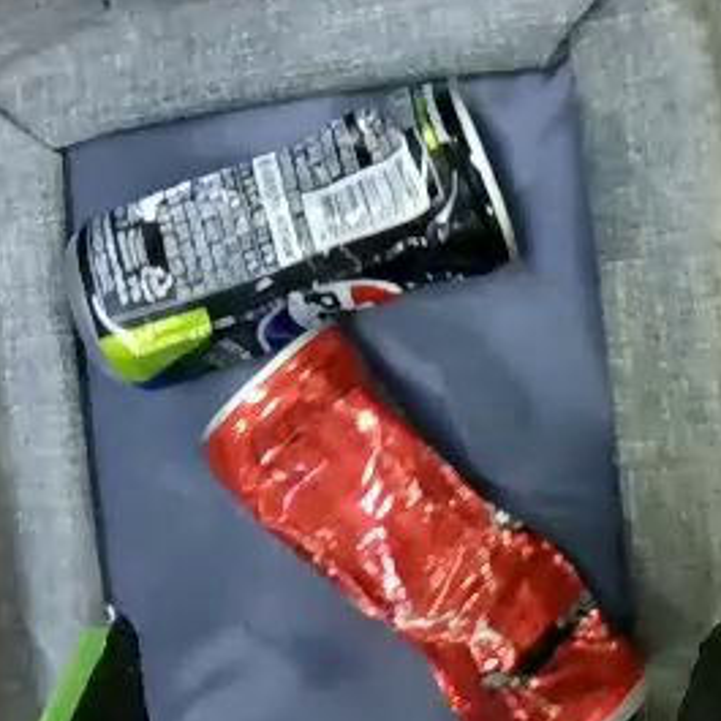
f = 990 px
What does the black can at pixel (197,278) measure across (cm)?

4.6 centimetres

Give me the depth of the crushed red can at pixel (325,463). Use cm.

24.6 centimetres or so.

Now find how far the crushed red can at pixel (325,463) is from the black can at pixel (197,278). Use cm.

Looks like 5.7 centimetres.

